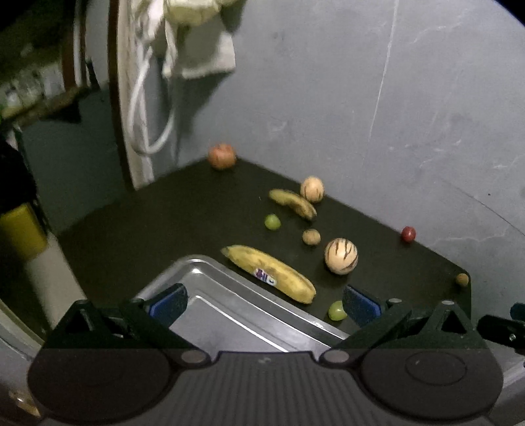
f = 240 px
### If you pull the red fruit at [409, 233] toward the centre of the photo, on which side of it are you, left or right?
left

### Would lifting the red fruit at [409, 233] straight up in the picture leave it on the left side of the image?
no

### If a point cloud filter discards everything nearer than a cutoff distance, which of the apple or the large banana at [269, 272] could survive while the other is cut?
the apple

### With +z pointing forward from the camera, does the apple have the greater z coordinate compared with the large banana at [269, 272]?
yes

### Which has less clearance from the photo's top edge, the apple or the red fruit at [409, 233]?
the apple

### Suppose someone mistakenly exchanged the positions of the striped melon and the apple. Would the striped melon end up on the left or right of the apple from this camera's view?
left

